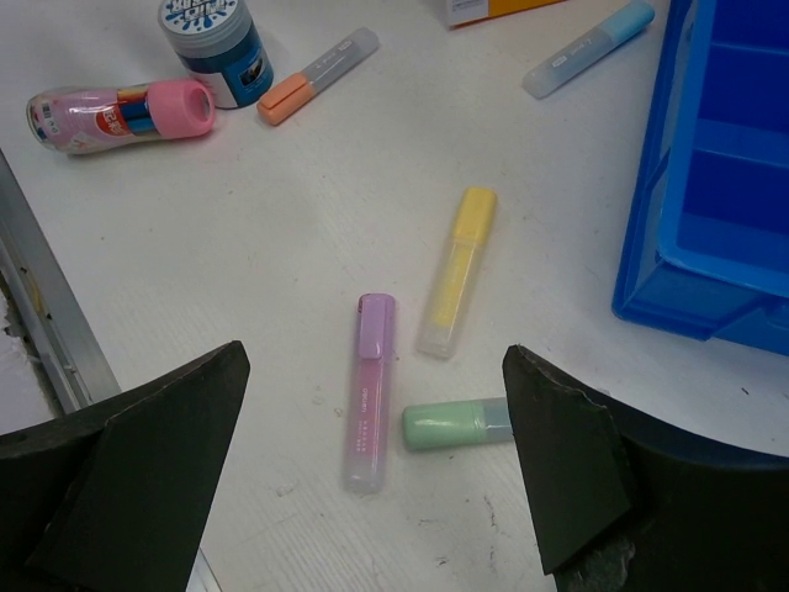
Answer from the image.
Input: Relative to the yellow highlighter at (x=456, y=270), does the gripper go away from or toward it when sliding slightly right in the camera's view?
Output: Toward.
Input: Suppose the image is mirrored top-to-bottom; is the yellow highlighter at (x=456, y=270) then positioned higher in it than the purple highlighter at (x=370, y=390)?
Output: No.
